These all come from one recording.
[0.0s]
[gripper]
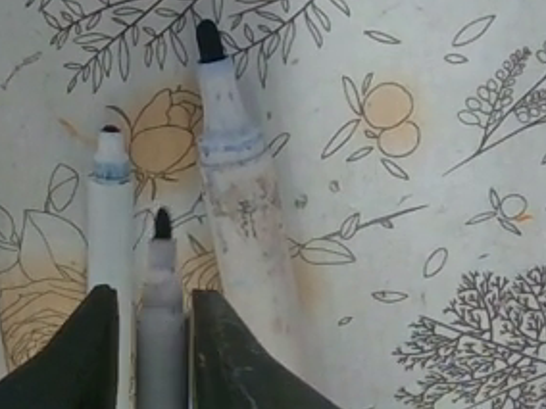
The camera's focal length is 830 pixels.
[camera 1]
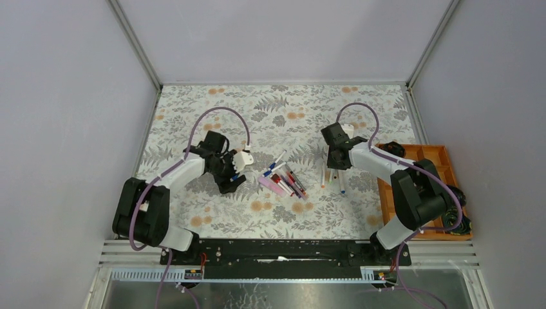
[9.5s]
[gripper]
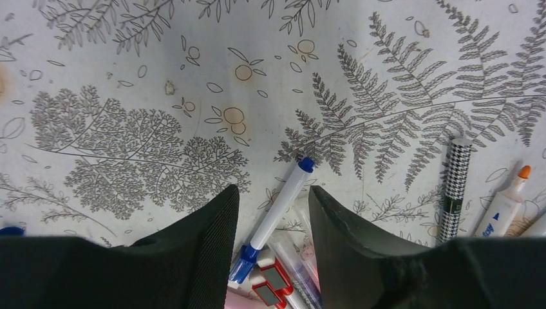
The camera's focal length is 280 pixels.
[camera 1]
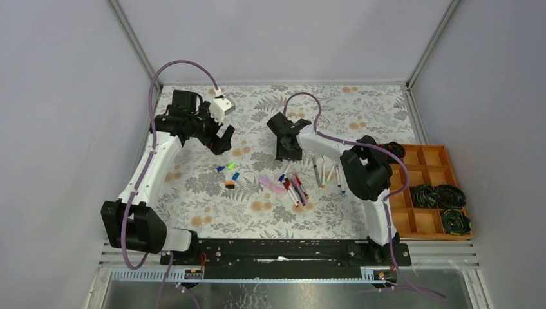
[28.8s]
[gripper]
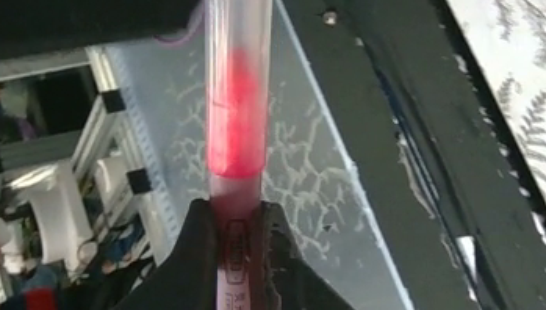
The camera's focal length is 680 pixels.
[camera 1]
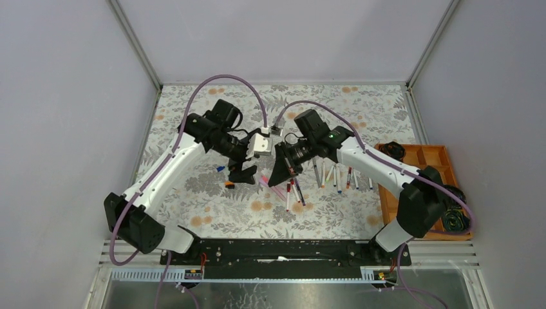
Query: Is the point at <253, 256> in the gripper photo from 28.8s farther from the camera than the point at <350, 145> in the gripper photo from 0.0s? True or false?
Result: false
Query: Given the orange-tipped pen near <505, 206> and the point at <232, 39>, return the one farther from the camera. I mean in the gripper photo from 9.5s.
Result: the orange-tipped pen near <505, 206>
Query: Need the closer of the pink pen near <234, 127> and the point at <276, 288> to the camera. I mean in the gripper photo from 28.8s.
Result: the point at <276, 288>
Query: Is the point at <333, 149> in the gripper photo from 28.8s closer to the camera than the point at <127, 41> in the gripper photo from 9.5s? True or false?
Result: false
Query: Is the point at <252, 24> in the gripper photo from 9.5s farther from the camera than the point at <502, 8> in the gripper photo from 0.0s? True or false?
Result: false
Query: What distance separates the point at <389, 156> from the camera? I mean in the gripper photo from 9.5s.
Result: 16.0 centimetres
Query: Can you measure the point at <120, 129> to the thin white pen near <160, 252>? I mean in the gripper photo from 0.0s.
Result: 2.7 centimetres
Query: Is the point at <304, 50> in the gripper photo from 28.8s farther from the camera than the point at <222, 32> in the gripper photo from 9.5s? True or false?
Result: true
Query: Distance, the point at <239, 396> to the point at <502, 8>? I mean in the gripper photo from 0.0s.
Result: 10.8 centimetres
